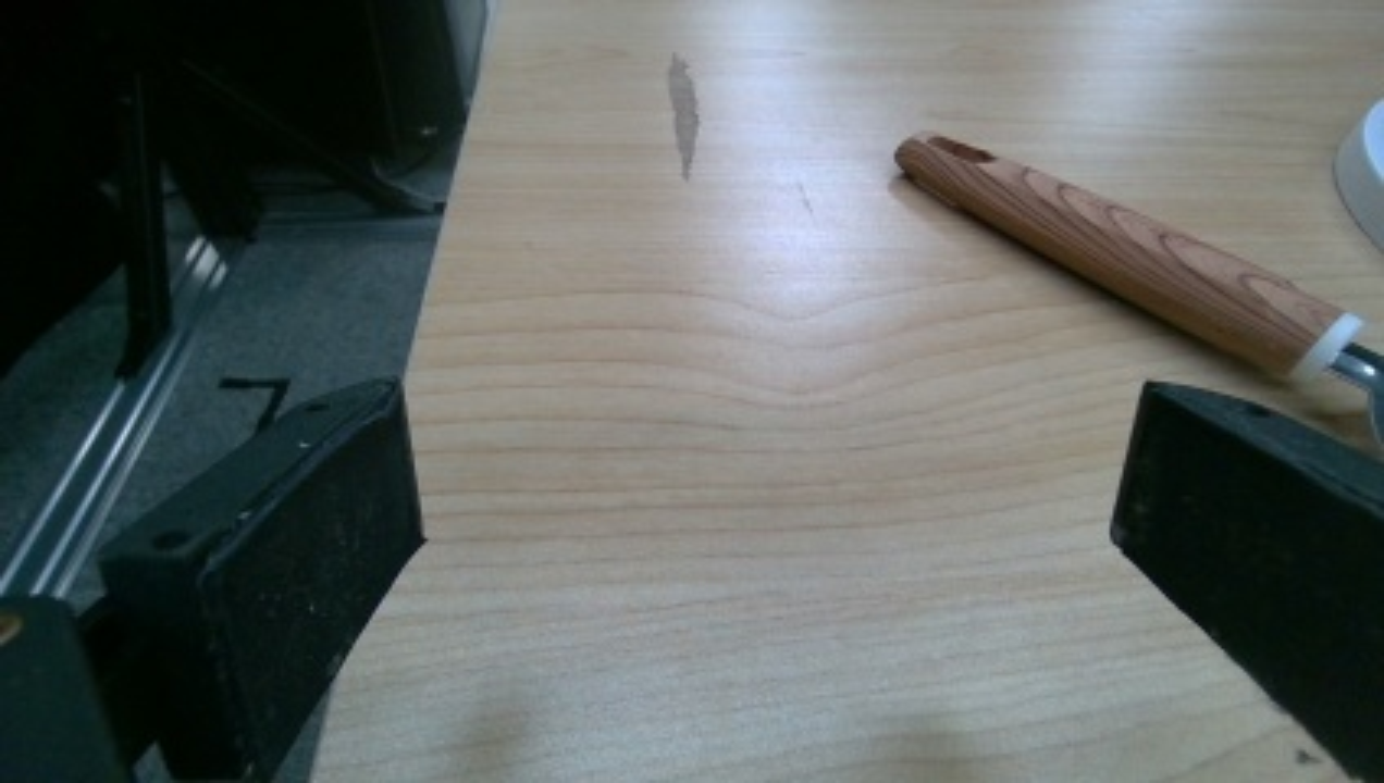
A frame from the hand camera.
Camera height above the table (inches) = 4.7
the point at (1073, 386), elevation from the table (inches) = 0.0
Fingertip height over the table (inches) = 1.4
